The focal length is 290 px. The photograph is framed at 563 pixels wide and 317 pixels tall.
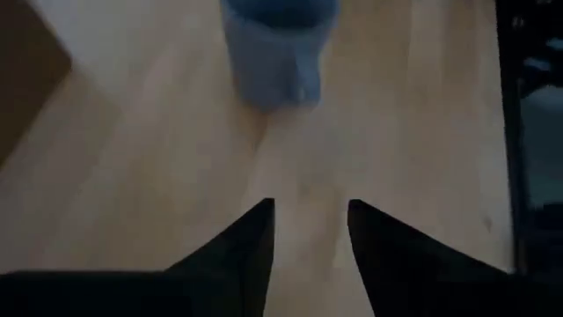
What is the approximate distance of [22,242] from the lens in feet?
0.668

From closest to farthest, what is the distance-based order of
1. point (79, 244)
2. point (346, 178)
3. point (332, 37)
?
1. point (79, 244)
2. point (346, 178)
3. point (332, 37)

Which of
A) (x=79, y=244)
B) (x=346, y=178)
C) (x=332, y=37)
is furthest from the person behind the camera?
(x=332, y=37)

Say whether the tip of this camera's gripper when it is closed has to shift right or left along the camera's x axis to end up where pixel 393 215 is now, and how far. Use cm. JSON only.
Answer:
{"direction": "right", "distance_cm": 8.7}

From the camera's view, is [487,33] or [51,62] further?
[487,33]

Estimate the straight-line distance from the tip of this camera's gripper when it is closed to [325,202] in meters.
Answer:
0.141

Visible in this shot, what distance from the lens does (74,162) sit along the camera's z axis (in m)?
0.230

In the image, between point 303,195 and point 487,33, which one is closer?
point 303,195

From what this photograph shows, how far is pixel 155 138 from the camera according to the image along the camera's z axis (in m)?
0.247

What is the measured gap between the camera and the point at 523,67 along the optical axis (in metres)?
0.345

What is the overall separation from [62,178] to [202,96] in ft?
0.435

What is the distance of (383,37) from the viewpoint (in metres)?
0.330

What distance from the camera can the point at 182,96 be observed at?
0.874 feet

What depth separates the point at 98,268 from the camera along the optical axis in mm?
204

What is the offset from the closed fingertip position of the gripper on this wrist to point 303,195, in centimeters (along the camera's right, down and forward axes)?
(0.6, 1.1, 13.6)

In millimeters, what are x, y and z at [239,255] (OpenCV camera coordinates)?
(-10, 21, 63)

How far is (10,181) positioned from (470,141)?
0.412 m

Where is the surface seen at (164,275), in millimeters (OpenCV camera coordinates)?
(-14, 14, 34)

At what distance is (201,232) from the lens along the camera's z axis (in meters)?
0.223

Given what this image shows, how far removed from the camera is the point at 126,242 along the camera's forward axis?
21.3 centimetres

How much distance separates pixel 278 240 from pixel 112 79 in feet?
0.696

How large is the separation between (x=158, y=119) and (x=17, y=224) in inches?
5.03

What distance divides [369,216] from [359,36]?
0.959ft

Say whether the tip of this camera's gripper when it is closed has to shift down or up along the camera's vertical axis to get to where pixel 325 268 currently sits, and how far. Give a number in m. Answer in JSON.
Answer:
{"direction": "down", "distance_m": 0.066}

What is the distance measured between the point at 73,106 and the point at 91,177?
0.235ft

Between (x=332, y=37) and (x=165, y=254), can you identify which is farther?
(x=332, y=37)

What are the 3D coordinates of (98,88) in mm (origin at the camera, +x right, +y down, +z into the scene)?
(-169, -66, 258)
